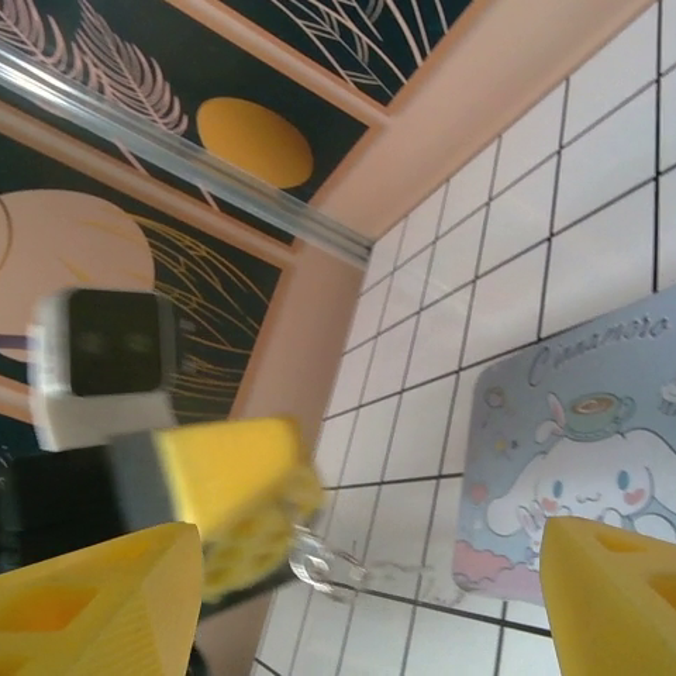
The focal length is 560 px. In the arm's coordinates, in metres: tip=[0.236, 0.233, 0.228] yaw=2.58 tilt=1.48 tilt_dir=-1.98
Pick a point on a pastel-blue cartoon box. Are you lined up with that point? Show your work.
Pastel-blue cartoon box: pixel (651, 421)
Where the gripper would land if lowered vertically: right of the image
Error right in the image ≈ -0.006 m
Error up in the image ≈ 0.106 m
Image right, in the arm's axes = (cos(yaw), sin(yaw)) = (cos(2.58), sin(2.58)) = (-0.846, 0.533)
Image up, in the arm's axes = (-sin(yaw), cos(yaw)) = (-0.533, -0.846)
Move = error right × image right + error up × image up = -0.006 × (-0.846, 0.533) + 0.106 × (-0.533, -0.846) = (-0.051, -0.093) m
Goal = tip + move = (0.236, 0.233) + (-0.051, -0.093) = (0.185, 0.140) m
Distance to move = √((-0.051)² + (-0.093)²) = 0.106 m
Lined up (within 0.02 m)? 0.106 ≥ 0.02, so no
